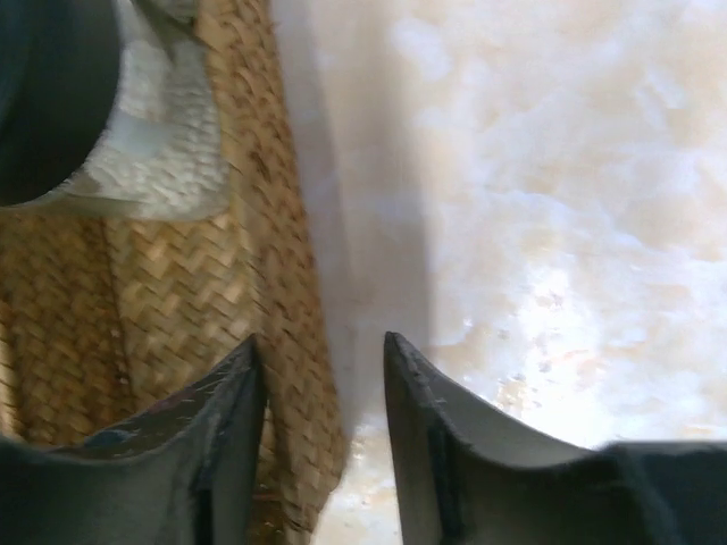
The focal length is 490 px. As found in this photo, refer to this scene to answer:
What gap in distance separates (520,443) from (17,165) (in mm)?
102

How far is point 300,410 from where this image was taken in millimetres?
142

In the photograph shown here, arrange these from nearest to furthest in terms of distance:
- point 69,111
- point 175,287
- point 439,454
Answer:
point 439,454 → point 69,111 → point 175,287

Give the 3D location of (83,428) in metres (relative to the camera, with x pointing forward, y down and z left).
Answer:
(0.167, 0.055, 0.099)

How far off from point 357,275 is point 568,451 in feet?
0.400

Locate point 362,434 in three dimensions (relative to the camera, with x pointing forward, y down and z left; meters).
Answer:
(0.187, 0.062, 0.001)

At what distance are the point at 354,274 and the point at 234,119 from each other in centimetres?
7.7

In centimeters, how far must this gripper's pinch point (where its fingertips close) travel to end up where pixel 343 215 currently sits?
5.5

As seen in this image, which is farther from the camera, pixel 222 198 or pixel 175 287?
pixel 175 287

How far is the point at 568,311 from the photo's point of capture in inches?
6.84

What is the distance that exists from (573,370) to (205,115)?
0.151 m

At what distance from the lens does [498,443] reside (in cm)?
7.2

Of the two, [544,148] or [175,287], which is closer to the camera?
[544,148]

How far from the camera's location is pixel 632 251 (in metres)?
0.170

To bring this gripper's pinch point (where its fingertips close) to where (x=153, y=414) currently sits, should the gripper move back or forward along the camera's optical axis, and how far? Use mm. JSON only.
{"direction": "back", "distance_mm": 65}

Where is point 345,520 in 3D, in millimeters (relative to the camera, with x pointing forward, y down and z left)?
(190, 97, 7)

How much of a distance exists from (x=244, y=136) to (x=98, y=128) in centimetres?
4.0

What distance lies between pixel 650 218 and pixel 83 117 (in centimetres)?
16.9

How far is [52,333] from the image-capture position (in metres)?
0.158

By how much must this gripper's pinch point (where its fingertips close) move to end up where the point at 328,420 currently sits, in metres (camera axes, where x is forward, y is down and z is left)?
(0.020, 0.029, 0.001)

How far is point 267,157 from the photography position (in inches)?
5.76

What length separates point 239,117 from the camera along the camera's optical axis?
0.423ft

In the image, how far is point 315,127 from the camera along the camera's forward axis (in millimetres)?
182

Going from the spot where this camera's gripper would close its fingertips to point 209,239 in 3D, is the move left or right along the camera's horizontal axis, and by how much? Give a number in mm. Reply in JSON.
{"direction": "left", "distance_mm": 49}

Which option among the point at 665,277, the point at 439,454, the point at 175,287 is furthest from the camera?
the point at 175,287

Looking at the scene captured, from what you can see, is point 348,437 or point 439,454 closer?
point 439,454

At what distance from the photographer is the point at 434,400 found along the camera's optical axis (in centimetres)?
9.3
